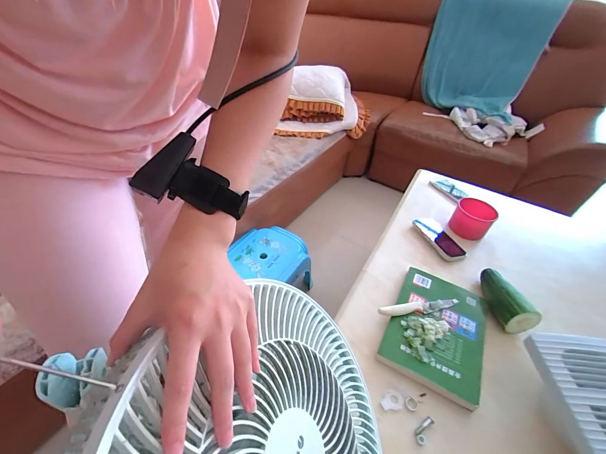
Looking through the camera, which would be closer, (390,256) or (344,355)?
(344,355)

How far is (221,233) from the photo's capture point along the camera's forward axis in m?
0.26

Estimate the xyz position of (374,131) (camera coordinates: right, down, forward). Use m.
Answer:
(0.383, -0.509, 1.559)

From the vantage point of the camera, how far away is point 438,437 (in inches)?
17.19

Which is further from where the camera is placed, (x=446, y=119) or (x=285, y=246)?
(x=446, y=119)

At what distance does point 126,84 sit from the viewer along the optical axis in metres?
0.26

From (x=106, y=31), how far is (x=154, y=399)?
0.27 meters

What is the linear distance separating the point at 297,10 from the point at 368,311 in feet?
1.65

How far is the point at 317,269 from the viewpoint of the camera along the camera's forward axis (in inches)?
60.78

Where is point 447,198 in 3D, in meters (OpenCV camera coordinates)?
(0.419, -0.083, 0.846)

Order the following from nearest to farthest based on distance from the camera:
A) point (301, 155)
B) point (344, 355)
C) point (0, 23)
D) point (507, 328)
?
point (0, 23)
point (344, 355)
point (507, 328)
point (301, 155)

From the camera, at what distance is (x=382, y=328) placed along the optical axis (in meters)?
0.55

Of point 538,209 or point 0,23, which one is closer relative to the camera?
point 0,23

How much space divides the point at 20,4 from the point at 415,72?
1.81 meters

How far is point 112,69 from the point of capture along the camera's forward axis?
0.801 ft

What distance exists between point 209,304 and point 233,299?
0.82 inches

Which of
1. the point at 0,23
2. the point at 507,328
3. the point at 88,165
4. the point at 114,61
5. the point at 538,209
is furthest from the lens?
the point at 538,209

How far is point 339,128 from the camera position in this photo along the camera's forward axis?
135.4 centimetres

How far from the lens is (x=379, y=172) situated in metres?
1.56

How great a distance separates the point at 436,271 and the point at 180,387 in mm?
621

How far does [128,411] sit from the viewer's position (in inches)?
7.18

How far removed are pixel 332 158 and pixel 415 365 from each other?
1168 mm

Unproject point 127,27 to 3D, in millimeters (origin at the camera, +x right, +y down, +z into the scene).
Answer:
(-141, -161, 235)
